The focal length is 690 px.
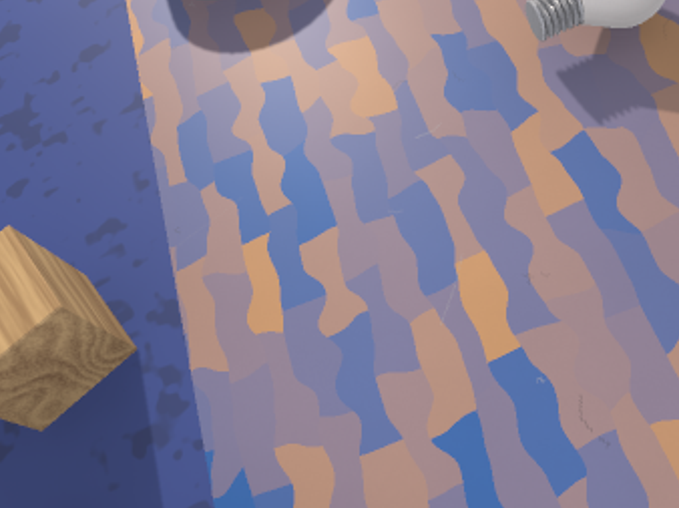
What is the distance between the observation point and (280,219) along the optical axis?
0.194 metres

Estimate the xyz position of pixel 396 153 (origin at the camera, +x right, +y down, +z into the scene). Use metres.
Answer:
(0.016, -0.028, 0.192)

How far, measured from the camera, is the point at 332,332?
174 millimetres

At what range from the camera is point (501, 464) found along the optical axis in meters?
0.147

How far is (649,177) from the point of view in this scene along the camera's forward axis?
0.166 m

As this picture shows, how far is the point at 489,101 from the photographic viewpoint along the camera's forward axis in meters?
0.191

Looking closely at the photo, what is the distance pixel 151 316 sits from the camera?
0.632 feet

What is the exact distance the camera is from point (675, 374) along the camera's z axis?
14.4 centimetres

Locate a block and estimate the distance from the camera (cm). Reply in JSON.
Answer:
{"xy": [17, 332], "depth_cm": 16.3}

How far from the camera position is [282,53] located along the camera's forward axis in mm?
222
